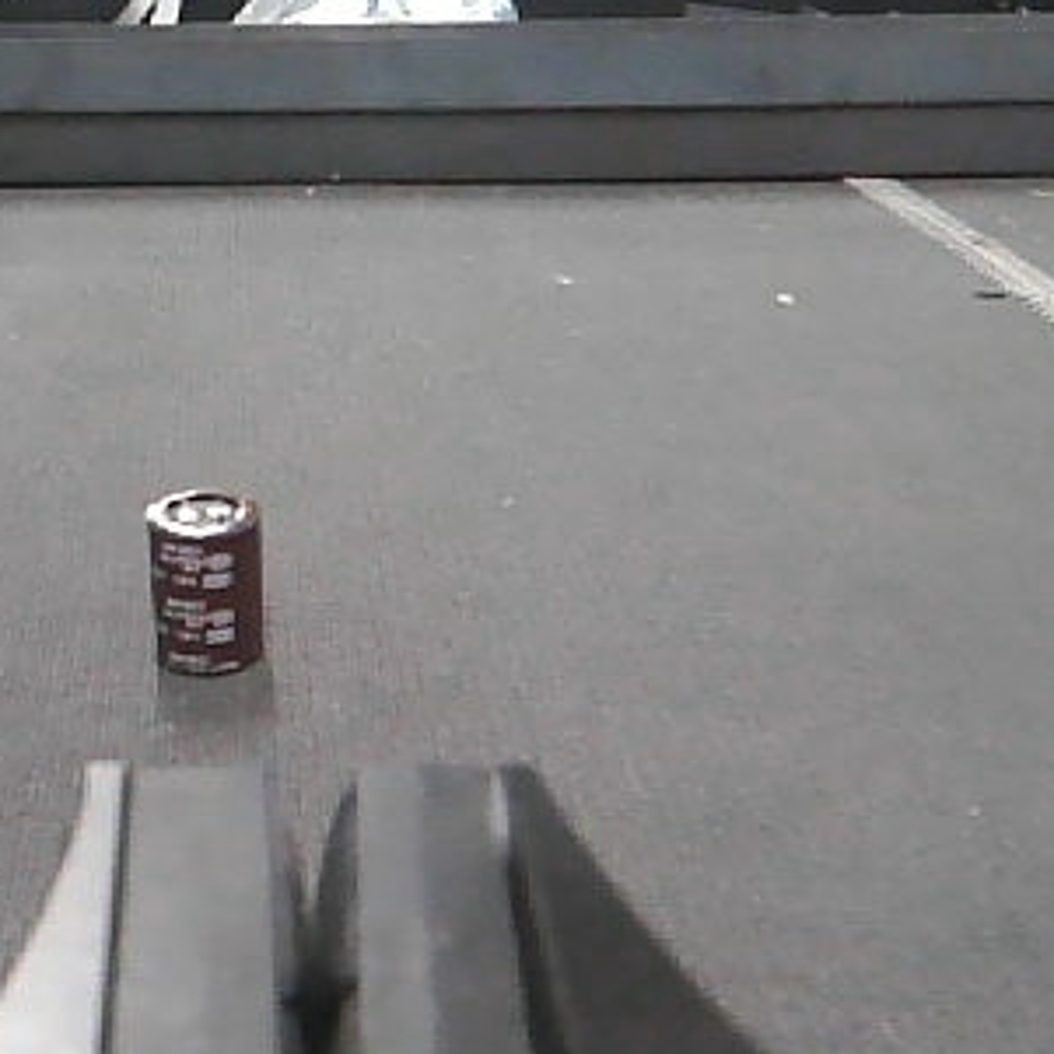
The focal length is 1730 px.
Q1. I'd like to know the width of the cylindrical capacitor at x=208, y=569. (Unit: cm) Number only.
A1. 2.8

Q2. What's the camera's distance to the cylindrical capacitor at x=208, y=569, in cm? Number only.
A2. 44.3

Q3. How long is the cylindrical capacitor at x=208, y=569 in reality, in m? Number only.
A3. 0.049

